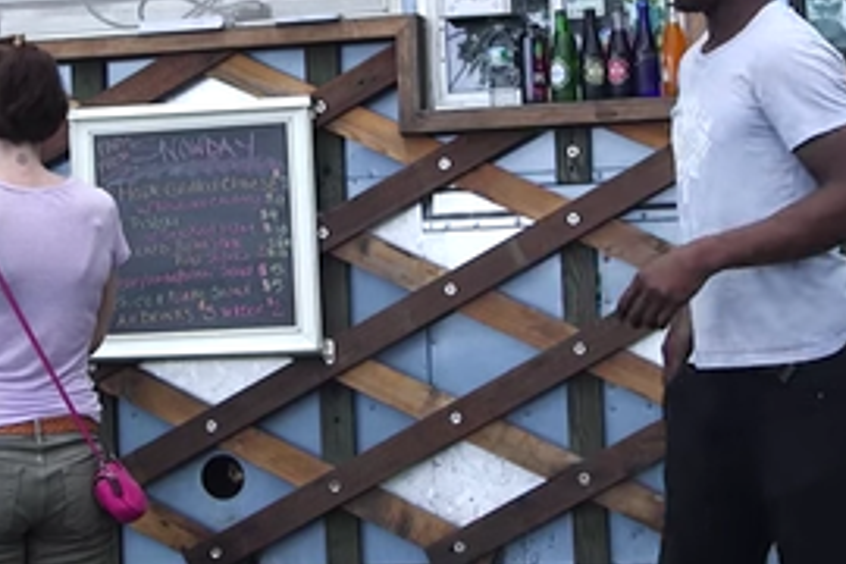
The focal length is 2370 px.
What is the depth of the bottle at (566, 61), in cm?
658.6
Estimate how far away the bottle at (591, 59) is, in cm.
659.4
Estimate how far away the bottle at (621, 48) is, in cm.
655.1
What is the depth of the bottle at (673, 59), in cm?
650.8
